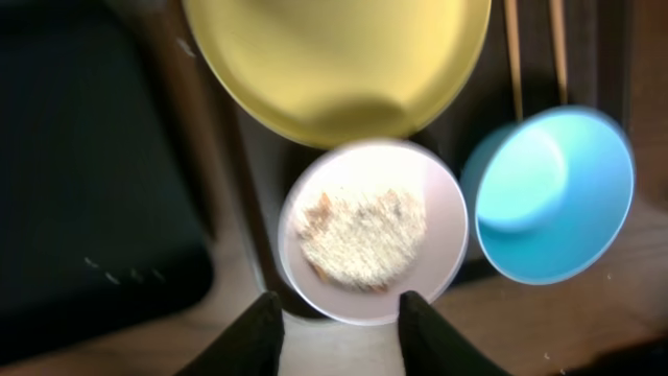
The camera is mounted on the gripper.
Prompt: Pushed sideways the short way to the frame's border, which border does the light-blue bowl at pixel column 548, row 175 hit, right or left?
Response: right

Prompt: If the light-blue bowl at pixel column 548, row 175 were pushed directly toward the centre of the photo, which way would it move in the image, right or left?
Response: left

